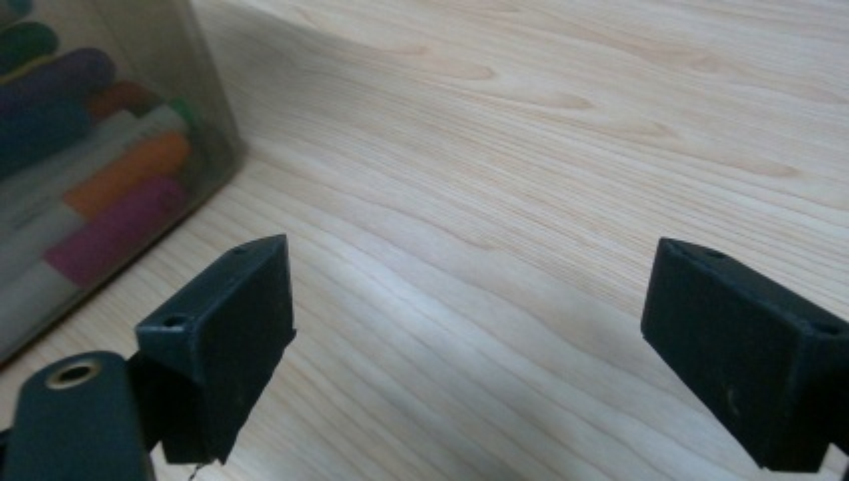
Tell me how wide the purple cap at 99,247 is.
18 millimetres
